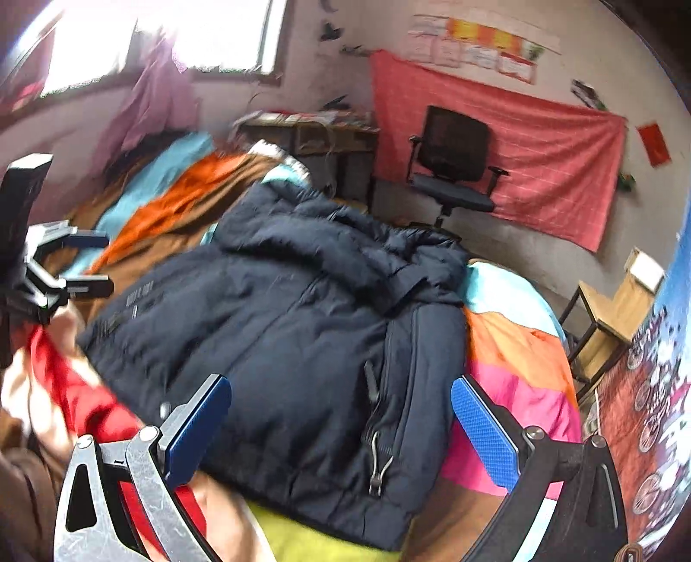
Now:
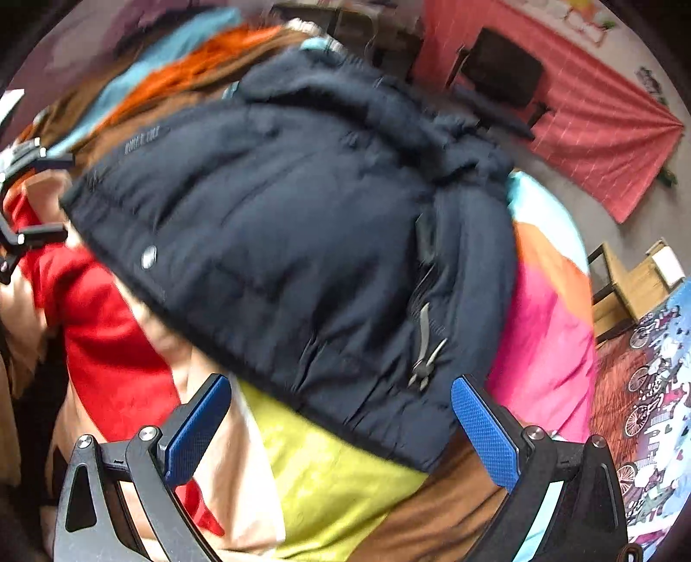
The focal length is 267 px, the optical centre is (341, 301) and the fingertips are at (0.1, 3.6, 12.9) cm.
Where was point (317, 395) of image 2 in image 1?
[301, 507]
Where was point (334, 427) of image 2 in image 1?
[318, 526]
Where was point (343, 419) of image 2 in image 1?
[324, 520]
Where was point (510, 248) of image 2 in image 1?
[457, 359]
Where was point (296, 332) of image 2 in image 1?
[279, 468]
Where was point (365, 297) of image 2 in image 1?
[324, 439]
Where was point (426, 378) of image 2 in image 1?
[380, 488]
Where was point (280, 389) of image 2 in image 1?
[275, 503]
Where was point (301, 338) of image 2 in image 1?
[284, 471]
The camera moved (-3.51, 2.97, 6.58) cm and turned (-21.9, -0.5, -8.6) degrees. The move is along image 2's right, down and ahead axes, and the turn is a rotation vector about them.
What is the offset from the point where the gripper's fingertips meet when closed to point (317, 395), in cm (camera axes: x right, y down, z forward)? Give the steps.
Same point in image 1: (301, 507)
Lens distortion: too large to triangulate
Depth by eye ≈ 13.8 cm
Right of the camera ≈ -1.3 cm
Down from the camera ≈ 5.1 cm
From the fingertips = (right, down, depth) - fingertips = (-1.3, 5.1, 13.8) - (0.1, 3.6, 12.9) = (-1.4, 1.5, 0.9) cm
Would closing now pinch that exact spot? maybe
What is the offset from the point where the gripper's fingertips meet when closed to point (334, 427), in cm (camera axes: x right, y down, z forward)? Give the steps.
Same point in image 1: (318, 526)
Lens distortion: too large to triangulate
Depth by eye ≈ 14.2 cm
Right of the camera ≈ -0.4 cm
Down from the camera ≈ 7.3 cm
From the fingertips = (right, down, depth) - fingertips = (-0.4, 7.3, 14.2) - (0.1, 3.6, 12.9) = (-0.5, 3.7, 1.3) cm
Would closing now pinch that exact spot? no
